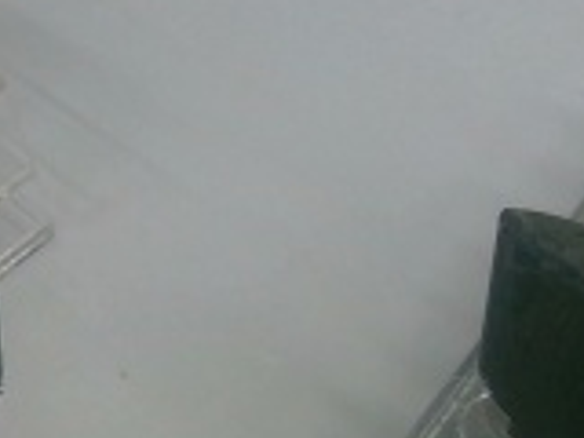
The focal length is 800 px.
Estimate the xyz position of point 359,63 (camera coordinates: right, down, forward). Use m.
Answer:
(0.026, -0.062, 0.330)

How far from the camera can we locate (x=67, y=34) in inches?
13.31

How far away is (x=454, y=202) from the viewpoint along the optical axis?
0.284 m

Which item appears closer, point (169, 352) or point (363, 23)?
point (169, 352)

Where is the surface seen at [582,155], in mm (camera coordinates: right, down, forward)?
(101, -22, 299)

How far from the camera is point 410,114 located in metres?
0.312

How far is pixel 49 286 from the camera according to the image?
0.839 feet

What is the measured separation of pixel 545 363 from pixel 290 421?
0.473ft

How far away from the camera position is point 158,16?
1.139 ft

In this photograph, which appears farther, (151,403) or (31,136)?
(31,136)

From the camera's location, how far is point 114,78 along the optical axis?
12.67 inches

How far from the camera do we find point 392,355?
244 millimetres

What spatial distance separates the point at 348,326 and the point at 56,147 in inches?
5.18

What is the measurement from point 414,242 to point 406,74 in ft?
0.276

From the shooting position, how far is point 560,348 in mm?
92

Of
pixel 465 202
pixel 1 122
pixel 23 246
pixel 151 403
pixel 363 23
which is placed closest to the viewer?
pixel 151 403

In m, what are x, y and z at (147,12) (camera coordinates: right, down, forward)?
(-0.064, -0.090, 0.348)

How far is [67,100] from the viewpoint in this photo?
1.027 ft

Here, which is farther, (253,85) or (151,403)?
(253,85)

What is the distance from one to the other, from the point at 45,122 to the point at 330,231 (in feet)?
0.397

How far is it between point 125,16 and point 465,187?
0.539ft

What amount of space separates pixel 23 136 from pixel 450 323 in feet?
0.565

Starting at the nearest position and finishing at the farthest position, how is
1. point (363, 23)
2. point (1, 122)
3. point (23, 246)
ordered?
point (23, 246) < point (1, 122) < point (363, 23)
